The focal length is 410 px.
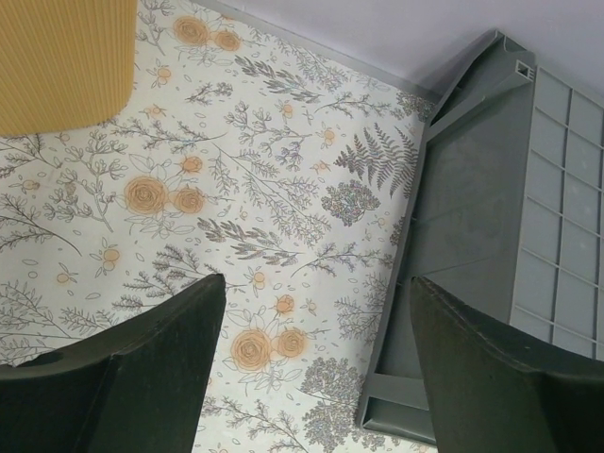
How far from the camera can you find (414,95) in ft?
1.835

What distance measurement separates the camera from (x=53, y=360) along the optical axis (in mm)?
76

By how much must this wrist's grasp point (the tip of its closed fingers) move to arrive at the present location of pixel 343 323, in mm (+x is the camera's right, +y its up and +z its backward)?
(39, -84, -287)

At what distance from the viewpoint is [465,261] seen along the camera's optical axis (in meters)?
0.375

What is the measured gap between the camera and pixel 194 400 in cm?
11.9

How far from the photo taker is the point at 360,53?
21.01 inches

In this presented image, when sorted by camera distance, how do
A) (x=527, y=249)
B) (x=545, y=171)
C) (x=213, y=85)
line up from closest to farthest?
1. (x=527, y=249)
2. (x=545, y=171)
3. (x=213, y=85)

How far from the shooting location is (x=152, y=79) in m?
0.437

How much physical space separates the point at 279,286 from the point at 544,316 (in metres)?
0.245

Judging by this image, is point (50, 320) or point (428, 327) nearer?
point (428, 327)

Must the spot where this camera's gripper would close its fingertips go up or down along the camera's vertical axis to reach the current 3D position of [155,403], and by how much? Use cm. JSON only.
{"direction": "down", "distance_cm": 1.8}

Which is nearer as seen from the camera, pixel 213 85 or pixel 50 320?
pixel 50 320

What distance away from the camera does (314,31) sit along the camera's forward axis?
0.513 m

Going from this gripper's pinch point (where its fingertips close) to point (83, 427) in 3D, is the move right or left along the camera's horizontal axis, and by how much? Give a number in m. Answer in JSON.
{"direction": "left", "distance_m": 0.040}

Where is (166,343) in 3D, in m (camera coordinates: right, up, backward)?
(-0.031, -0.027, -0.095)

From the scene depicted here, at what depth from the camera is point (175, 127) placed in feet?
1.414

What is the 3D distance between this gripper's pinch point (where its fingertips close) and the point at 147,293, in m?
0.278

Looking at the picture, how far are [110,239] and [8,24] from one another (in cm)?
18.8

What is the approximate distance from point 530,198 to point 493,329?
0.303 m

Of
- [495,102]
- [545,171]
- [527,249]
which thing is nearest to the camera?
[527,249]

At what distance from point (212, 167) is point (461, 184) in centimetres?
26.6

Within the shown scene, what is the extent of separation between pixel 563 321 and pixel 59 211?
1.479 ft

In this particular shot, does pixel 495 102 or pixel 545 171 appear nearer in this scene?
pixel 545 171

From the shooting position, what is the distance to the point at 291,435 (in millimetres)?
388

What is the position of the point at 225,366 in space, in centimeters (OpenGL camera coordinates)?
(-7.2, -13.3, -38.6)

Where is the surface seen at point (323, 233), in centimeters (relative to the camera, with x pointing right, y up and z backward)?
(2.4, -0.8, -45.6)

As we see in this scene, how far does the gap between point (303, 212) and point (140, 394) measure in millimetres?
377
